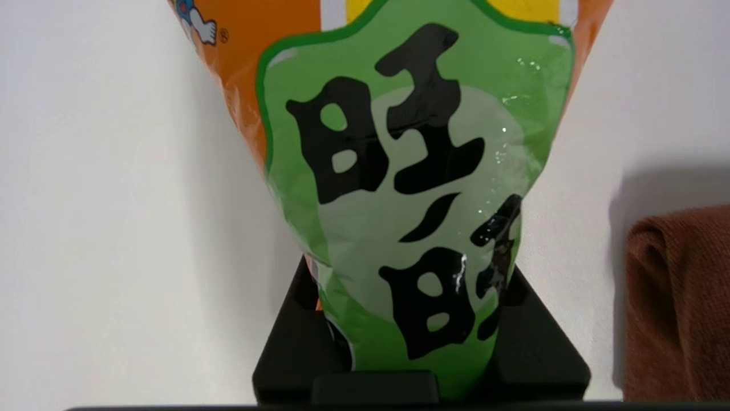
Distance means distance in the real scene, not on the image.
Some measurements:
Query: Tell me the distance between the spot at pixel (50, 310) and the spot at pixel (125, 87).
Result: 13.1 cm
Query: Tell me the distance between the spot at pixel (591, 319) and the spot at pixel (247, 200).
Result: 17.1 cm
Query: Tell me the distance between the spot at pixel (69, 154) and the spot at pixel (113, 177).
Result: 2.4 cm
Query: Tell me if the spot at pixel (591, 319) is beyond 25 cm from the camera.
Result: no
